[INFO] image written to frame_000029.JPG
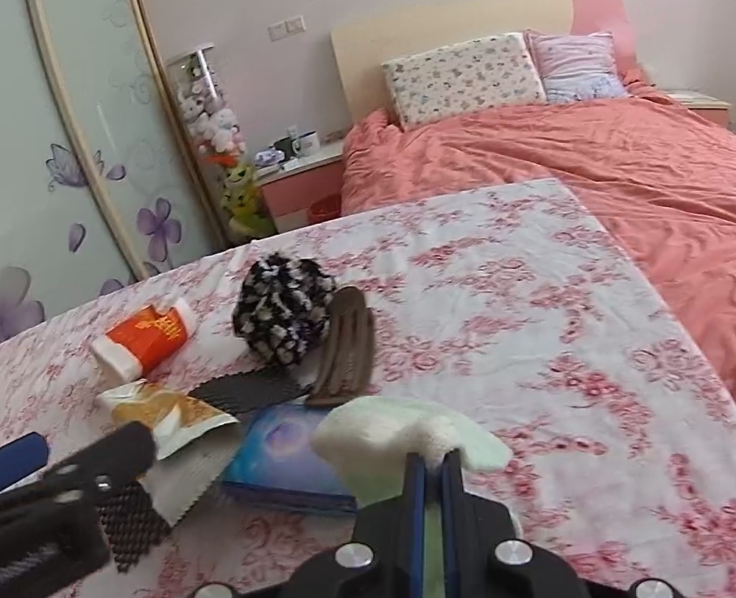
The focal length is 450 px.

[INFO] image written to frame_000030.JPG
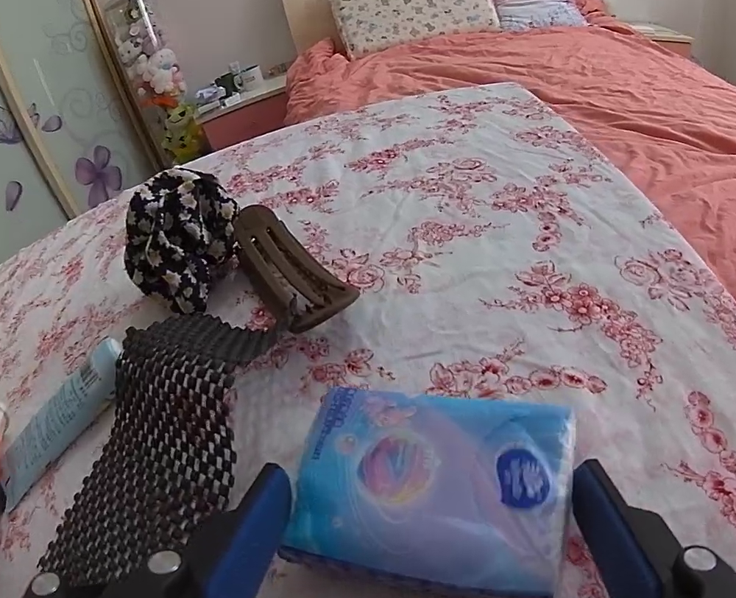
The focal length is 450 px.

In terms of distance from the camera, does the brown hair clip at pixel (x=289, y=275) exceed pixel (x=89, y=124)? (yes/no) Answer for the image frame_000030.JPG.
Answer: No
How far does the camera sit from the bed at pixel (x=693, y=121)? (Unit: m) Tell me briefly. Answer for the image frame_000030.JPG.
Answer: The estimated depth of the bed at pixel (x=693, y=121) from the camera is 0.82 metres.
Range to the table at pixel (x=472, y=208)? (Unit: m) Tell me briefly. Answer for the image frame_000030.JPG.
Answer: From the lens, the table at pixel (x=472, y=208) is about 0.22 metres away.
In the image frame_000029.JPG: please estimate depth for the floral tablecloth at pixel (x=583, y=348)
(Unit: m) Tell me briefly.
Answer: In camera coordinates, the floral tablecloth at pixel (x=583, y=348) has a depth of 0.22 metres.
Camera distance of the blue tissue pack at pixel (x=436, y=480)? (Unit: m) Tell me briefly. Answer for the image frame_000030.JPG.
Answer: From the lens, the blue tissue pack at pixel (x=436, y=480) is about 0.10 metres away.
